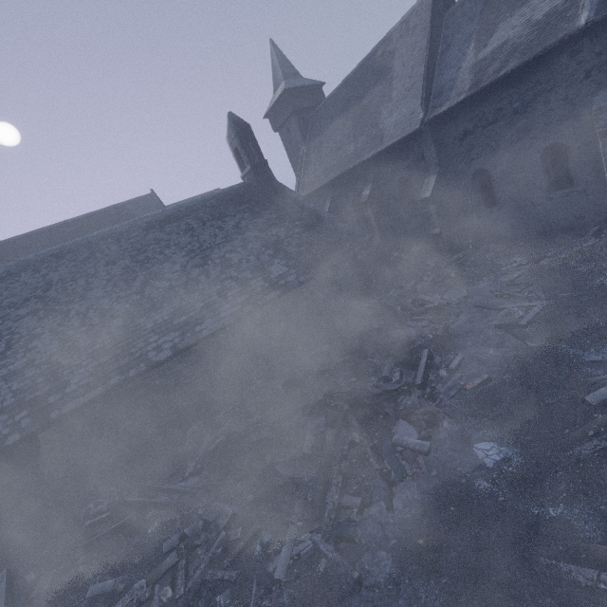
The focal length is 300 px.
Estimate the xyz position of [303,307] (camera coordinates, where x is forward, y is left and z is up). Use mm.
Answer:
(14422, 23, -203)

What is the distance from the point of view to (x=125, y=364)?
1111 cm

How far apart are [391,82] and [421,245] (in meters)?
9.47

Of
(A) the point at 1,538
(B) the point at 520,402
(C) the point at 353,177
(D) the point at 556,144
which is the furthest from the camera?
(C) the point at 353,177

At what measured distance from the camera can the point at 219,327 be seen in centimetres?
1230

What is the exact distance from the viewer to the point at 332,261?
1485 centimetres

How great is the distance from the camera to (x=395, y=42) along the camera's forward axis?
1755cm

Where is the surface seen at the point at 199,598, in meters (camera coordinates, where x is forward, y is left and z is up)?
(5.37, 1.84, -5.22)

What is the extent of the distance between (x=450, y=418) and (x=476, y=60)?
15.1m

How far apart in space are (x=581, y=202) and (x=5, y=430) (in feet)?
72.3

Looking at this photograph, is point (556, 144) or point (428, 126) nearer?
point (556, 144)

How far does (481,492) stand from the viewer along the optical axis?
5.11 metres

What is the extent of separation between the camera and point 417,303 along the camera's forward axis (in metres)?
11.9

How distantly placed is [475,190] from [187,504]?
17.3 meters

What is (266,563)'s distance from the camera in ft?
17.9

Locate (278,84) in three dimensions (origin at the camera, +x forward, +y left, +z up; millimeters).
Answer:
(26531, 2197, 19111)

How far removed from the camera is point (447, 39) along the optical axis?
15.0 m

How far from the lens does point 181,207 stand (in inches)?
693

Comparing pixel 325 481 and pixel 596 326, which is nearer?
pixel 325 481

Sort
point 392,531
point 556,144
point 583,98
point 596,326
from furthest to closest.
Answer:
point 556,144, point 583,98, point 596,326, point 392,531

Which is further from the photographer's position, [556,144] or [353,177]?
[353,177]

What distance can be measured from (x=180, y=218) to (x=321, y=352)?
1134 cm

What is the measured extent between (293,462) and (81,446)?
7995 mm
